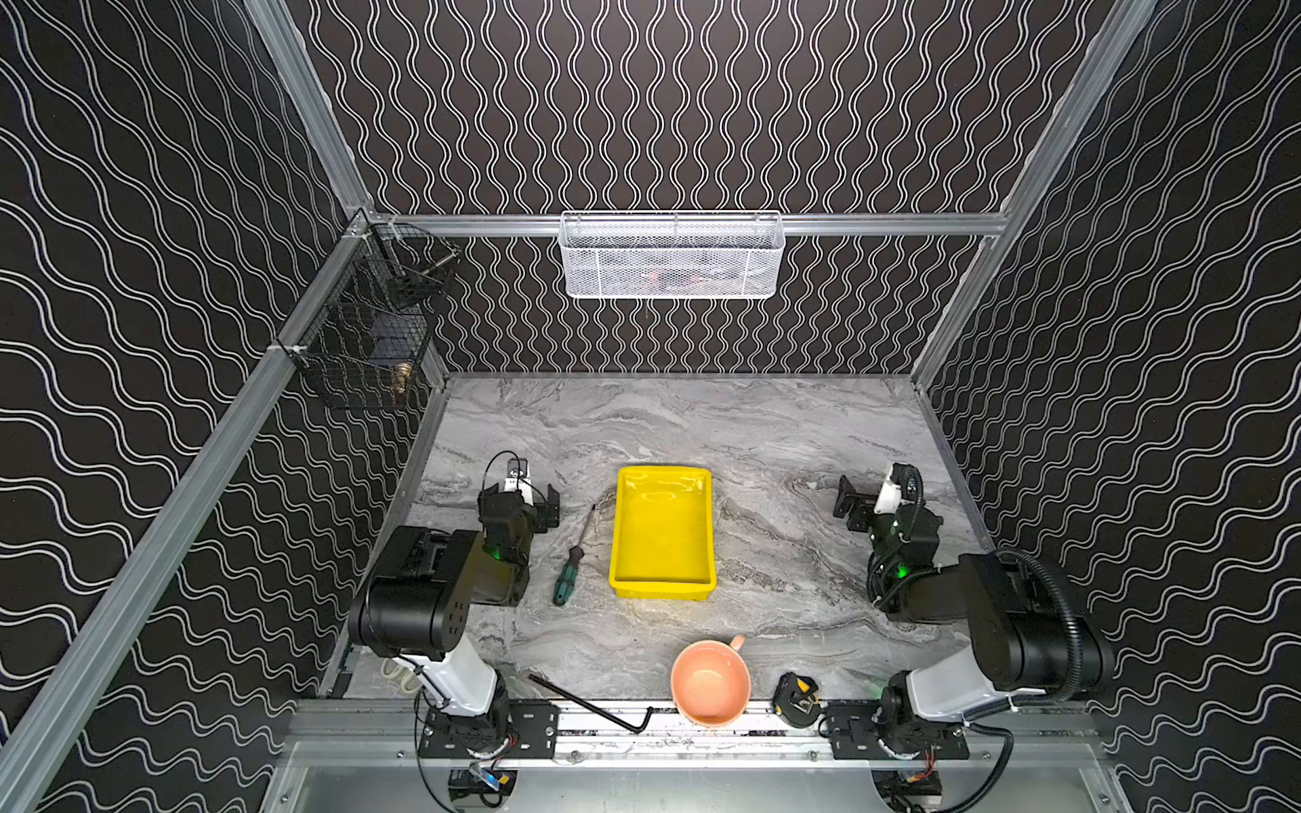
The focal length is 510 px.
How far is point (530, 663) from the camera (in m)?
0.824
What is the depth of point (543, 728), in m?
0.758
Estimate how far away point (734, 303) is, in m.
1.126
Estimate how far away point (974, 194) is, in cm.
92.1
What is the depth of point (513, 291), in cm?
109.9
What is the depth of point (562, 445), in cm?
110.5
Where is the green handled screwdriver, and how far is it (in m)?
(566, 580), 0.884 m
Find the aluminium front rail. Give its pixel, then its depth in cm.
(1043, 736), 76.8 cm
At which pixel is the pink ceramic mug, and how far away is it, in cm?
(711, 678), 80.0 cm
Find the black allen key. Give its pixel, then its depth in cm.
(637, 730), 76.2 cm
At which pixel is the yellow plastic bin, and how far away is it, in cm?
(664, 517), 99.0 cm
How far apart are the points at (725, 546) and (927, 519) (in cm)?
35.7
